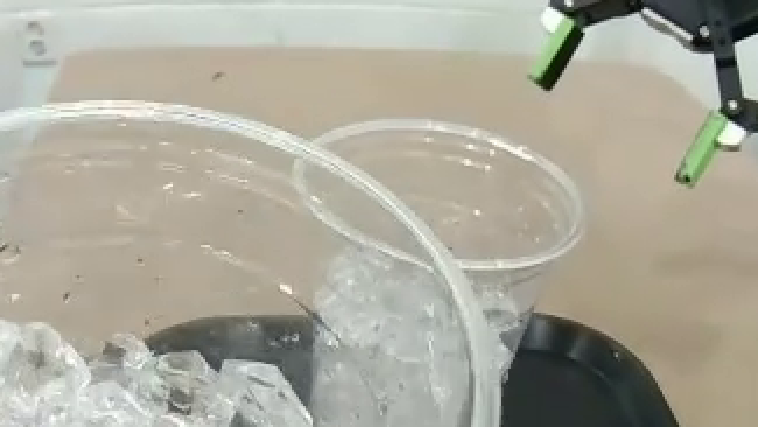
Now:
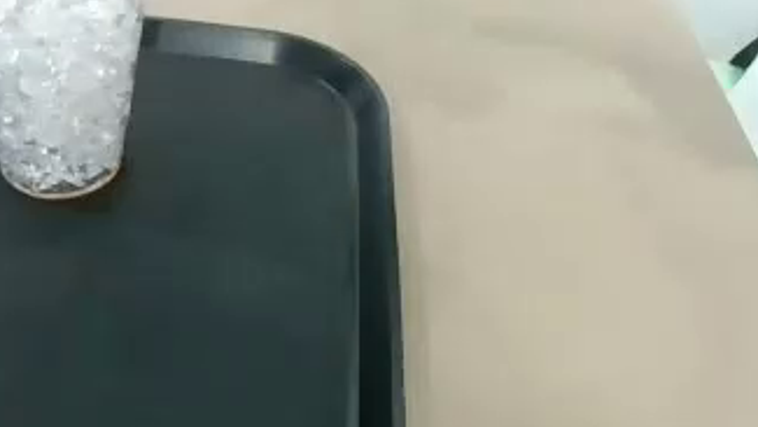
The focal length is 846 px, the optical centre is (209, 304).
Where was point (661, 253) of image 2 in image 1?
out of view
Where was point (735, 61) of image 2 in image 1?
out of view
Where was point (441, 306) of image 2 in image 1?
out of view
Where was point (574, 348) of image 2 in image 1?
out of view
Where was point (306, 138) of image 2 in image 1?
out of view
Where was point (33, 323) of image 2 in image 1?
out of view
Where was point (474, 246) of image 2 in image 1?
out of view
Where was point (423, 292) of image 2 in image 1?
out of view
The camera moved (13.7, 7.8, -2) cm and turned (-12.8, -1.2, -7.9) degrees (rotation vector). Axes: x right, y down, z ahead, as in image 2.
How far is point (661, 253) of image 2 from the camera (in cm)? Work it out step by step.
In image 1: out of view, so can't triangulate
Depth ≈ 35.8 cm
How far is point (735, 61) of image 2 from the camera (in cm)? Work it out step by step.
In image 1: out of view, so can't triangulate
Depth ≈ 73.1 cm
